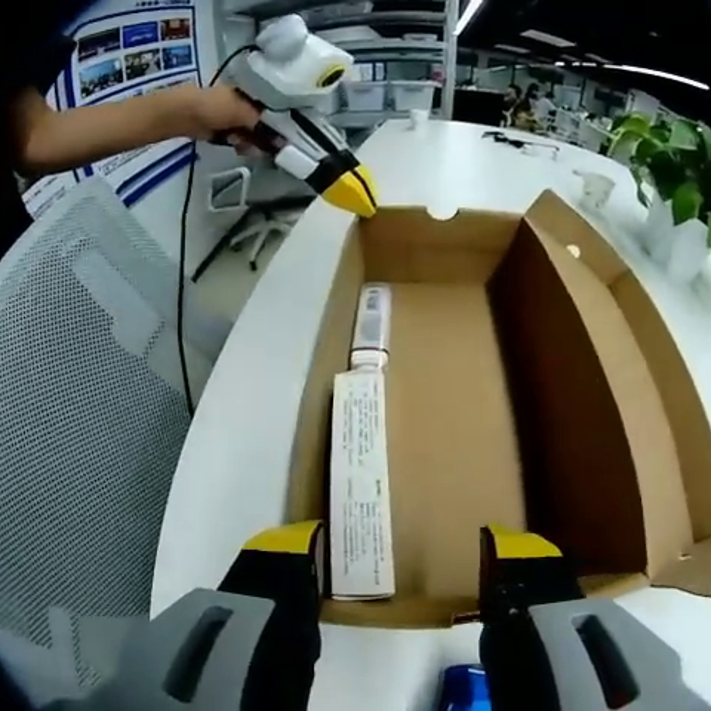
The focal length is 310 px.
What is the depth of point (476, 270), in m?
0.290
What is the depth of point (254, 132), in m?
0.170
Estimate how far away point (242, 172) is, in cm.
114.9
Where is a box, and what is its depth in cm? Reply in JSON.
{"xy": [360, 510], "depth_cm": 13.1}
